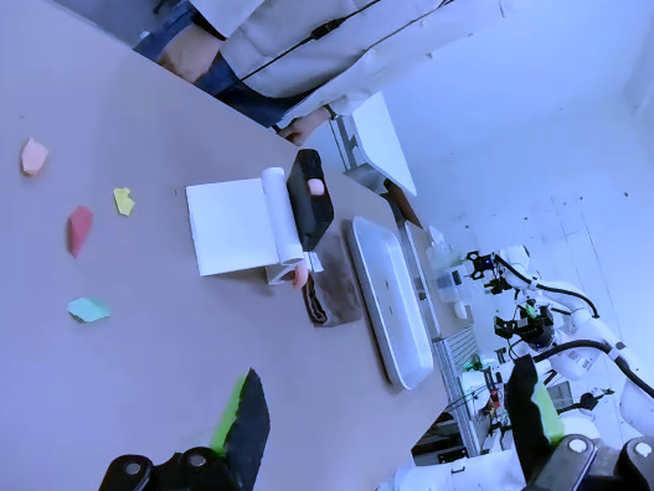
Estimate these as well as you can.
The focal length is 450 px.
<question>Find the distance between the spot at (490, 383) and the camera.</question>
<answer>about 2.08m</answer>
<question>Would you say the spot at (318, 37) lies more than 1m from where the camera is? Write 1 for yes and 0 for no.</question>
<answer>0</answer>
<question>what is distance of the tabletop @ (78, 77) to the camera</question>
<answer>about 0.37m</answer>
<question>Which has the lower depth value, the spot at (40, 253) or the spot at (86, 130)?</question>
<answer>the spot at (40, 253)</answer>
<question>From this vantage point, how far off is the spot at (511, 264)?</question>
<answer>about 2.03m</answer>
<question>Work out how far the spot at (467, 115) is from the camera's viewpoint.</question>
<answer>about 3.51m</answer>
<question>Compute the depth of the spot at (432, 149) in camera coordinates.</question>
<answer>about 4.02m</answer>
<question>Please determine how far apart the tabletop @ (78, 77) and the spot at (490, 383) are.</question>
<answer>about 2.19m</answer>
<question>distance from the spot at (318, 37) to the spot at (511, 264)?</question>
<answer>about 1.68m</answer>
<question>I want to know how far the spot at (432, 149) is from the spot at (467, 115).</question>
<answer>about 0.57m</answer>
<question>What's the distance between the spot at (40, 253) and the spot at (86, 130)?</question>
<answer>about 0.13m</answer>
